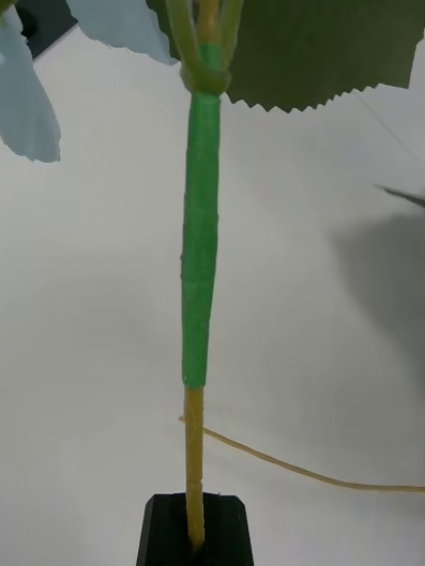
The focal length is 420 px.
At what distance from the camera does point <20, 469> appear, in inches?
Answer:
Around 9.7 inches.
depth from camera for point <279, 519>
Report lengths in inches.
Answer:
Around 9.9 inches.
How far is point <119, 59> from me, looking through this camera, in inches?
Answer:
Around 10.8 inches.
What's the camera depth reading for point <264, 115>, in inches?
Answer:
Around 10.8 inches.
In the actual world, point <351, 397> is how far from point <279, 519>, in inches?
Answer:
Around 3.4 inches.
